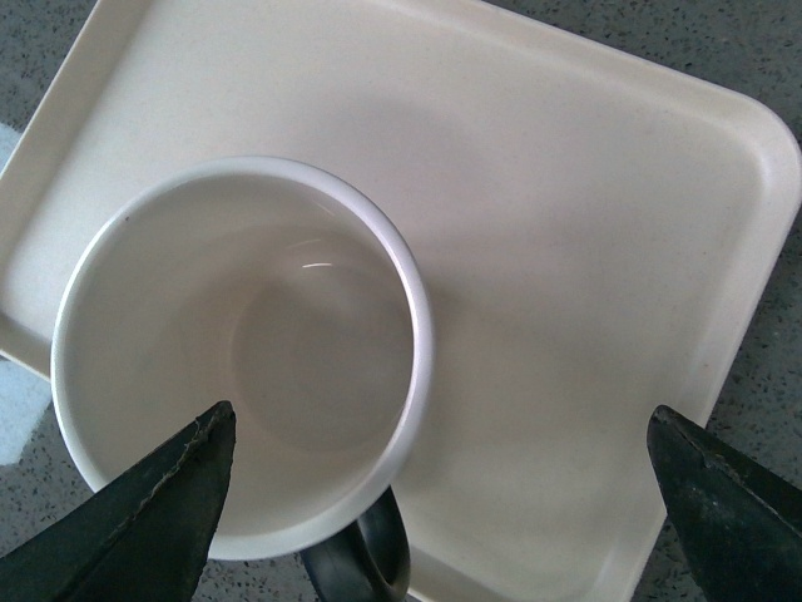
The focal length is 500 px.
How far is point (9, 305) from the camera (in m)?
0.215
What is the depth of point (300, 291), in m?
0.202
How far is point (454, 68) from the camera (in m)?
0.213
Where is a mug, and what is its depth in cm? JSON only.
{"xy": [252, 282], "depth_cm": 20.1}
